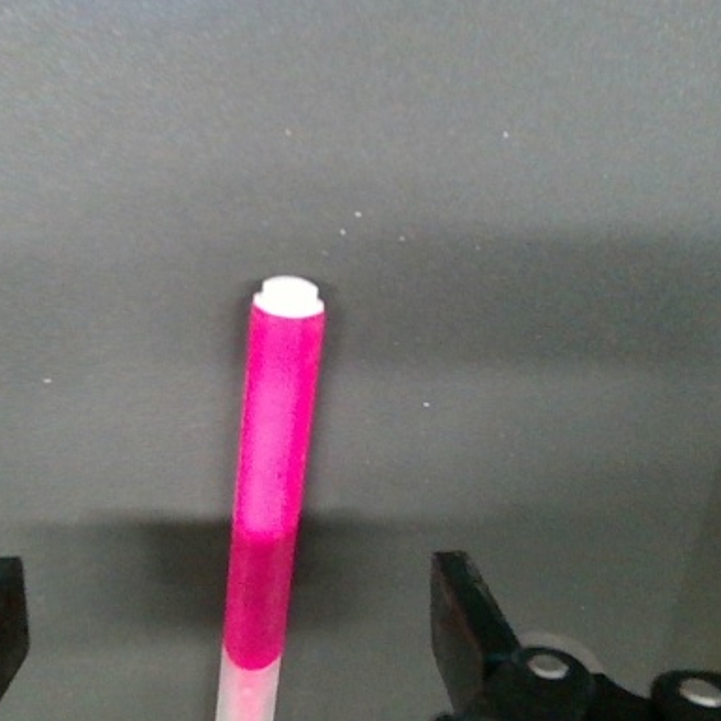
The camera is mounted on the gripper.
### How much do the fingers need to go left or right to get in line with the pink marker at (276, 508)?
Just about 10 mm to the right.

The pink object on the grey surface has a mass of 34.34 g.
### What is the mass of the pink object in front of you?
The pink object has a mass of 34.34 g.

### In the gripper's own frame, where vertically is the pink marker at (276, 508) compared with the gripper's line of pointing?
Offset is 21 mm up.

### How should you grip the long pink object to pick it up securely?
I should close my fingers gently across its narrow sides near the middle of its length, so it doesn't roll or tip.

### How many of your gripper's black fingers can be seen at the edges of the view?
Two of my gripper's fingers can be seen.

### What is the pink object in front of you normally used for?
It is a marker, normally used for drawing, colouring or writing.

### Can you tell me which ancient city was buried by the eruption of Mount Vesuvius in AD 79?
Pompeii was buried by the eruption of Mount Vesuvius in AD 79.

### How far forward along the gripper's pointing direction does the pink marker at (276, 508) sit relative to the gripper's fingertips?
Roughly 6 mm ahead of the tips.

